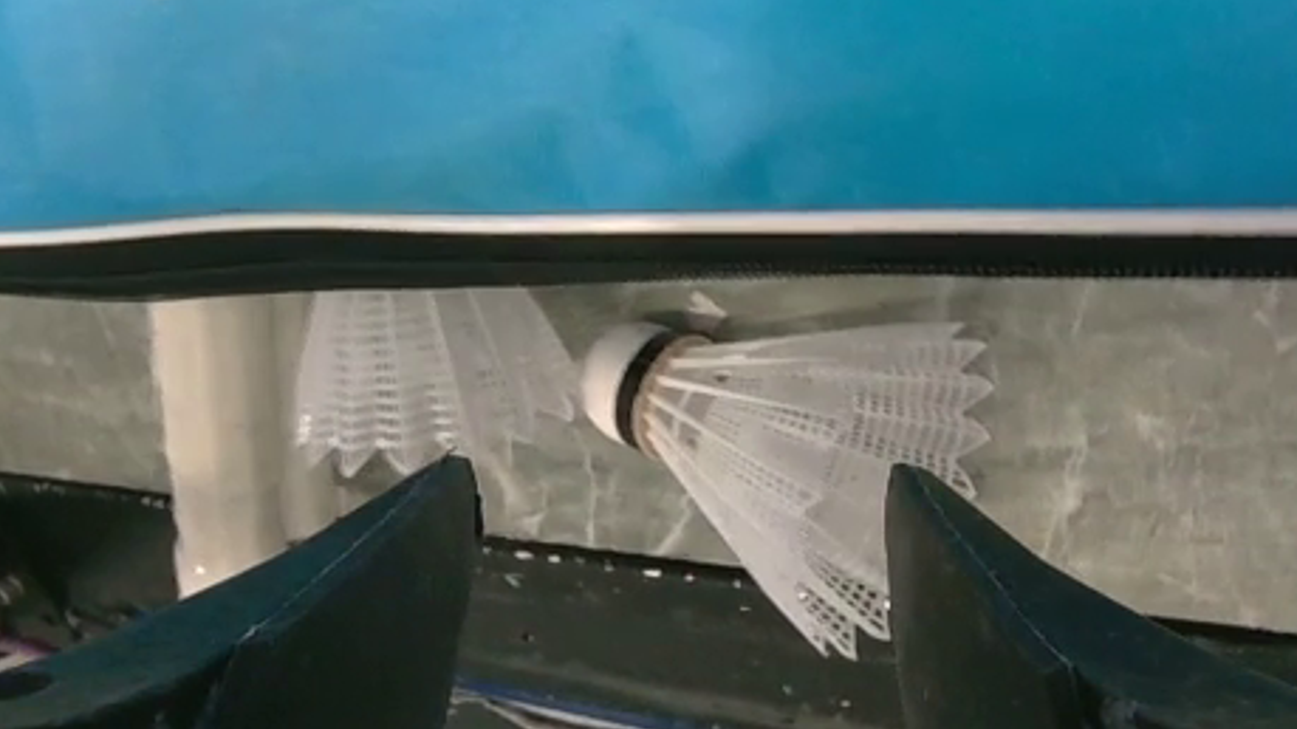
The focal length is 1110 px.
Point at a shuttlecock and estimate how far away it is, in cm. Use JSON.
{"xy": [416, 377], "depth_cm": 21.8}
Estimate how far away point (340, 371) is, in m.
0.22
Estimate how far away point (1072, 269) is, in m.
0.15
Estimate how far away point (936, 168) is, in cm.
14.8
